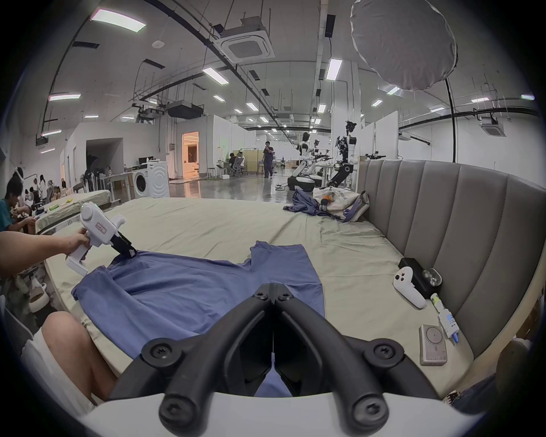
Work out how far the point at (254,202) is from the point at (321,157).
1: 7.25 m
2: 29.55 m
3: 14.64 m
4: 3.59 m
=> 4: 3.59 m
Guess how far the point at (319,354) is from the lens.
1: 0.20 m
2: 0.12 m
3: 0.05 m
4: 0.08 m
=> 3: 0.05 m
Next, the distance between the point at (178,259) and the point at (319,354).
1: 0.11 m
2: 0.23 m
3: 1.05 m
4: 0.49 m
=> 4: 0.49 m
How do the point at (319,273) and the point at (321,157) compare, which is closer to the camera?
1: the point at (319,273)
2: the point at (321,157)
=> 1: the point at (319,273)
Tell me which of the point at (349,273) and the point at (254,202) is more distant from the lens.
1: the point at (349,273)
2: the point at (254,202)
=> 2: the point at (254,202)
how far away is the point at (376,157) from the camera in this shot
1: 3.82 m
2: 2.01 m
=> 2: 2.01 m
